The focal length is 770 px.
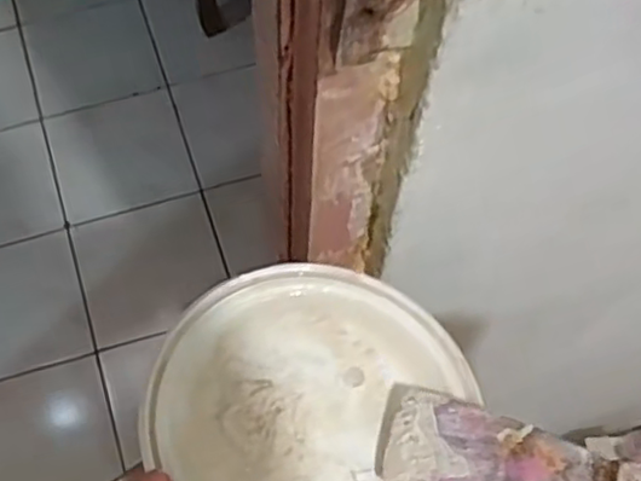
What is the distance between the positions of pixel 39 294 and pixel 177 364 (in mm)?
1317

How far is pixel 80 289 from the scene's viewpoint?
1634mm

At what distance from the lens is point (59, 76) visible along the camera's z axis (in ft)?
6.291

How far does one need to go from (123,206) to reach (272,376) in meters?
1.385

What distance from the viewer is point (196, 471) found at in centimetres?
38.1

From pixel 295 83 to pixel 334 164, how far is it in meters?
0.049

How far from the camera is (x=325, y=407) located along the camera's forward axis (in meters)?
0.413

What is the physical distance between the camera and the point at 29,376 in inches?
60.87

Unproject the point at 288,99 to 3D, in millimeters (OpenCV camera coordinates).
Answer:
(-19, -78, 446)

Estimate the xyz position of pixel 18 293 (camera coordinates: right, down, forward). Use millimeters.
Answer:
(-648, 112, 1606)

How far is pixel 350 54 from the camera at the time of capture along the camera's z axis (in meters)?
0.335

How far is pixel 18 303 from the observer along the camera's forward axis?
5.247ft

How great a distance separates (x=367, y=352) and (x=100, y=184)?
144.7 cm

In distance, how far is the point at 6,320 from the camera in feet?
5.176

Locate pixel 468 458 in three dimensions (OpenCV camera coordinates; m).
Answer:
(0.073, 0.108, 0.381)

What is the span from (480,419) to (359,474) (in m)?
0.067

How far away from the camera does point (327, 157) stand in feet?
1.449
